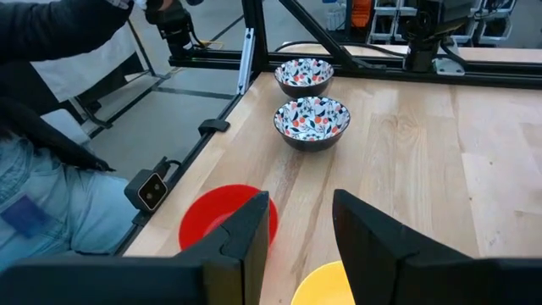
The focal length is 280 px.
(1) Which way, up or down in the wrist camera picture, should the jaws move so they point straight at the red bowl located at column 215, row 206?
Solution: down
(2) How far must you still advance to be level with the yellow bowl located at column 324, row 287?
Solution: roughly 12 centimetres
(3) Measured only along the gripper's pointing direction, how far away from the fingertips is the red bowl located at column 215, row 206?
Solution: roughly 23 centimetres
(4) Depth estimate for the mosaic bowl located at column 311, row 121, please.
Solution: roughly 51 centimetres
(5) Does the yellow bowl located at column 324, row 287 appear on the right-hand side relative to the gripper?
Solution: yes
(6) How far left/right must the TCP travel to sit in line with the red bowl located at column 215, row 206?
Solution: 9 centimetres left
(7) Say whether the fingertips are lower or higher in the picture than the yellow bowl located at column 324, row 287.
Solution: higher
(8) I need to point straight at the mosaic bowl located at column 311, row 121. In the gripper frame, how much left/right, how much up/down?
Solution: 6 centimetres right and 7 centimetres down
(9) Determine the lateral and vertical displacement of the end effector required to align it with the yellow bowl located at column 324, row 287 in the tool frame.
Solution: 4 centimetres right and 17 centimetres down
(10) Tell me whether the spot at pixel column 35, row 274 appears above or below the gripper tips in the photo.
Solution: below
